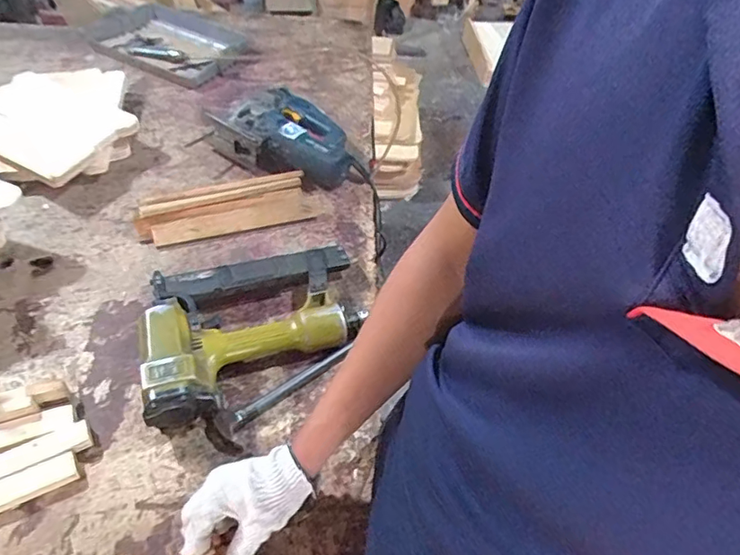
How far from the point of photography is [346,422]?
0.506m

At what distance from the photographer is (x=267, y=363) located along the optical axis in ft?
2.232

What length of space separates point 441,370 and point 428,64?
208.3cm

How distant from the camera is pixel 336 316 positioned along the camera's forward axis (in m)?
0.673

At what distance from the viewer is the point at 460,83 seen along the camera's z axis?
225.8 centimetres

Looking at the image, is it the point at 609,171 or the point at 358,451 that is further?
the point at 358,451

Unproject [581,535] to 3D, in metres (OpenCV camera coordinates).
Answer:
(0.103, 0.126, 0.264)

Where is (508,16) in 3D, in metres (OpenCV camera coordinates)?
(0.608, -1.148, 2.367)

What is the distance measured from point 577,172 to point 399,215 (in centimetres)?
159.3

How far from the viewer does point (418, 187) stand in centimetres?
189.4

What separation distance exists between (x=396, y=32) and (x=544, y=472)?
7.741 feet

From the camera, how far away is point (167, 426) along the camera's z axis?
0.599m

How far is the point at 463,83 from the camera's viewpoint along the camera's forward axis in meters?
2.260

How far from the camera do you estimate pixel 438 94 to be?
2.158 meters

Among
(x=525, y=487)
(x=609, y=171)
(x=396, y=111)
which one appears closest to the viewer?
(x=609, y=171)

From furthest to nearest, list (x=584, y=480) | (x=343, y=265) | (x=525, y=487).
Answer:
1. (x=343, y=265)
2. (x=525, y=487)
3. (x=584, y=480)

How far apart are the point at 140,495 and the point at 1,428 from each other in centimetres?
18.0

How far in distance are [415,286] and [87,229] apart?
0.586 m

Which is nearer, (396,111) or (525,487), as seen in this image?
(525,487)

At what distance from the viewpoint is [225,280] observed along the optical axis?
70.9 centimetres

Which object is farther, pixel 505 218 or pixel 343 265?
pixel 343 265

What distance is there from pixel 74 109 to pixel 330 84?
1.802 feet

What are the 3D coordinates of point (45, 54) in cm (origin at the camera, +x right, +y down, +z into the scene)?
(-75.5, -51.8, 120.2)
